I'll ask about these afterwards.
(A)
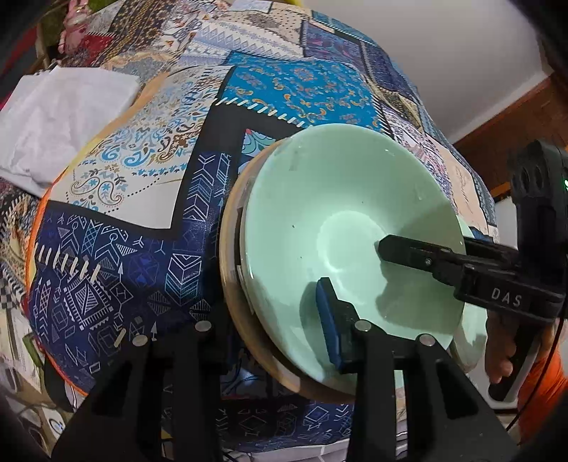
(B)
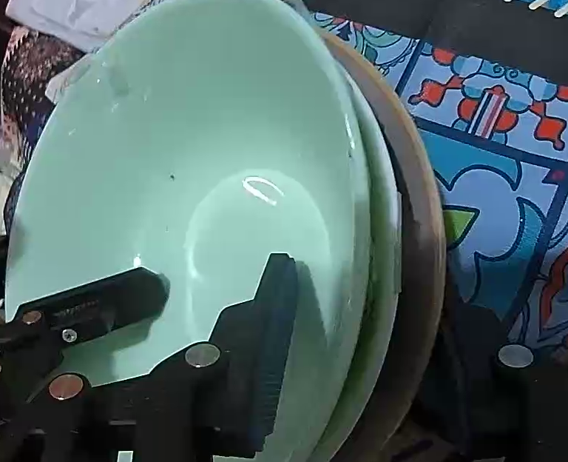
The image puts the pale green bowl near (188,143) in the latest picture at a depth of 155 mm.
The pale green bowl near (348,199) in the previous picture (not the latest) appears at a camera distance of 146 mm.
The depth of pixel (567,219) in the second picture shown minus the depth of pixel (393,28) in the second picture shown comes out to -44 mm.
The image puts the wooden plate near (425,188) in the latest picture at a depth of 96 mm.
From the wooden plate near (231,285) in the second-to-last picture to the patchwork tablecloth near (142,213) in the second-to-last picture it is 81 mm.
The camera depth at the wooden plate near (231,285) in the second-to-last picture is 84 mm.
